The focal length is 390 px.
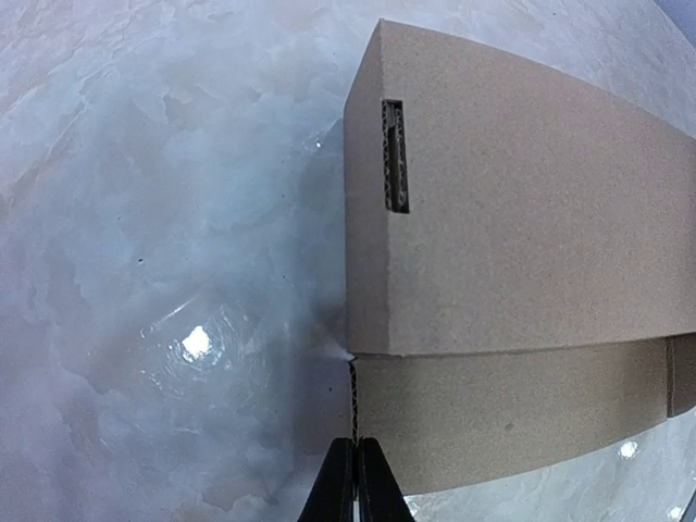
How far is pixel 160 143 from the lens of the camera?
12.9 cm

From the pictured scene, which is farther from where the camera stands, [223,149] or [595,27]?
[595,27]

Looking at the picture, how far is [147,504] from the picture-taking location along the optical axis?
99 millimetres

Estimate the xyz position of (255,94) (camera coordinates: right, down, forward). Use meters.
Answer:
(-0.038, -0.067, 0.141)

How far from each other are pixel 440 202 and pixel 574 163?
0.052 metres

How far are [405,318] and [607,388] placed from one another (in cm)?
13.1

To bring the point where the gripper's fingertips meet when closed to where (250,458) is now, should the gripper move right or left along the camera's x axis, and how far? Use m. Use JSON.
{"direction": "left", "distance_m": 0.033}

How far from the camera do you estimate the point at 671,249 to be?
10.6 centimetres

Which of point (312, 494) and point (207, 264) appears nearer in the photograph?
point (312, 494)

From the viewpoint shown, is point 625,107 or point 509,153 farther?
point 625,107

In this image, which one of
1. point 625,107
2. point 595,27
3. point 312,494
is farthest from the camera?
point 595,27

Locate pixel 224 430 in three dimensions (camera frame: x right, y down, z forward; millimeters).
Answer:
(-40, 54, 111)

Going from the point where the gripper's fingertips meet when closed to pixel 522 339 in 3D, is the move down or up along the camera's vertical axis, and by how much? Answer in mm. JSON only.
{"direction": "up", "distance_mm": 32}

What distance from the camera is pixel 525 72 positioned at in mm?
104

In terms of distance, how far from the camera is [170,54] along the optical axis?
0.454 feet

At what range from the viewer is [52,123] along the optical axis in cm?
12.1

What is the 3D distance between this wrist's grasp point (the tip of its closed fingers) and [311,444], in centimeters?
2.7

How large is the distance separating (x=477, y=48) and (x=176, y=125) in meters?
0.111

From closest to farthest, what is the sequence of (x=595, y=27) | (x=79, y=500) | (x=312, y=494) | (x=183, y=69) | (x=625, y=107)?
1. (x=312, y=494)
2. (x=79, y=500)
3. (x=625, y=107)
4. (x=183, y=69)
5. (x=595, y=27)

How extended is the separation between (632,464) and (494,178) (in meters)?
0.169

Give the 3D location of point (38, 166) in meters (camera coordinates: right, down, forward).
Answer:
(-0.125, -0.038, 0.116)

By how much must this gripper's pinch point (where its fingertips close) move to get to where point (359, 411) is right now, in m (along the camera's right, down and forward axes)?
(0.002, -0.002, 0.026)

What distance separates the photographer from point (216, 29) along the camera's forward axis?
0.146 meters

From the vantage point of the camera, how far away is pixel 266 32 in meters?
0.150

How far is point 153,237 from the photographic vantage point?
0.121 metres

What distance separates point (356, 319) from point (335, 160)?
6.2 centimetres

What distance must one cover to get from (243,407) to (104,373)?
0.049 meters
